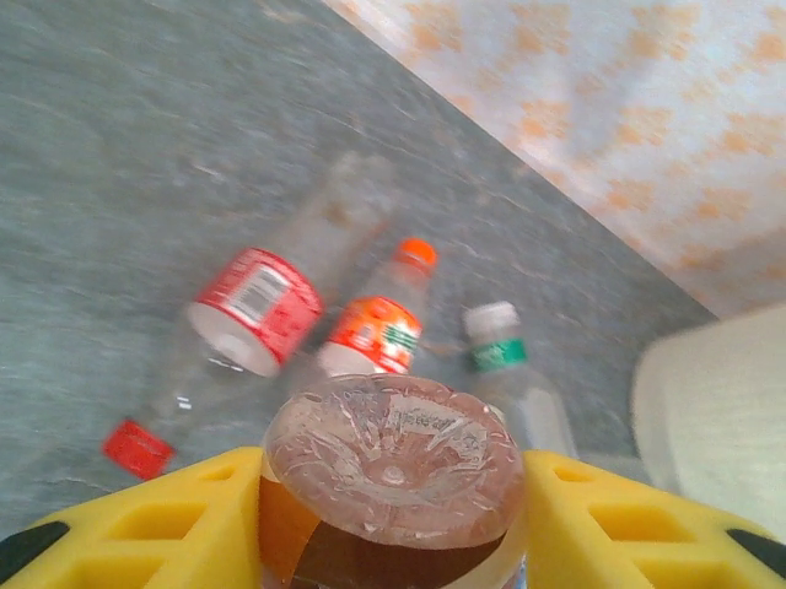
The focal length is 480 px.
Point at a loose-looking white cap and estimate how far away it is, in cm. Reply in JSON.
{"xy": [498, 315], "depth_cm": 36.9}
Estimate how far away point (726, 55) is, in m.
0.396
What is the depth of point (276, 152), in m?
0.359
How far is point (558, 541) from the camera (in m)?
0.070
